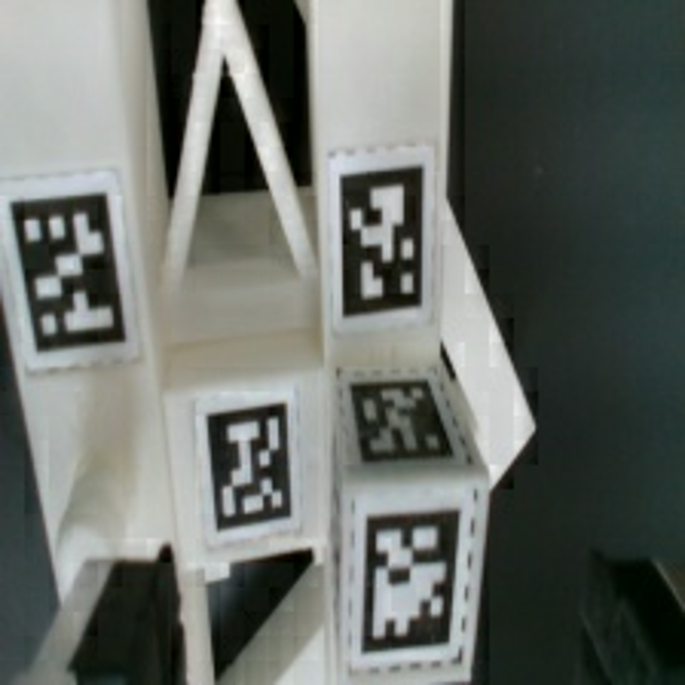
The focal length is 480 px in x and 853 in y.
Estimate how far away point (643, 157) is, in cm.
22.8
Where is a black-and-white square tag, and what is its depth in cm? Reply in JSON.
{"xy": [68, 276], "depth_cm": 10.6}
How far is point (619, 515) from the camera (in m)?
0.27
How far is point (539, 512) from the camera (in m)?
0.27
